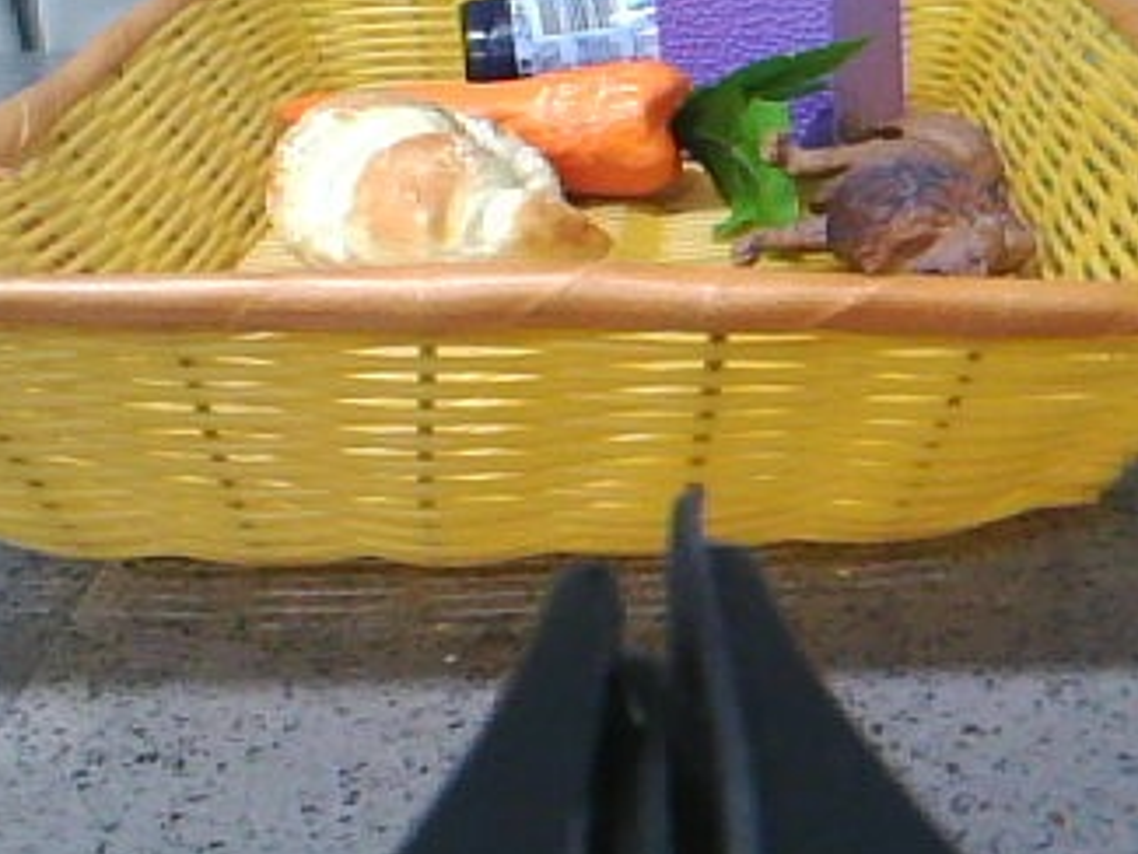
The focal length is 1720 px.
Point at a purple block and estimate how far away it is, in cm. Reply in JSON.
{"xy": [786, 15], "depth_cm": 51.5}
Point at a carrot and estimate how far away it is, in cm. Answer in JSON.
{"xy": [572, 120], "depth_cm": 50.9}
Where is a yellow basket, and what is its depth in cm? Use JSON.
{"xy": [502, 418], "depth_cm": 27.7}
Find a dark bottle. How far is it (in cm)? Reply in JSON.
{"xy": [561, 33], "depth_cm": 57.2}
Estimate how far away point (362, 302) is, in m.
0.260
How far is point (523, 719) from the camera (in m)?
0.090
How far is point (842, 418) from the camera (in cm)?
27.8
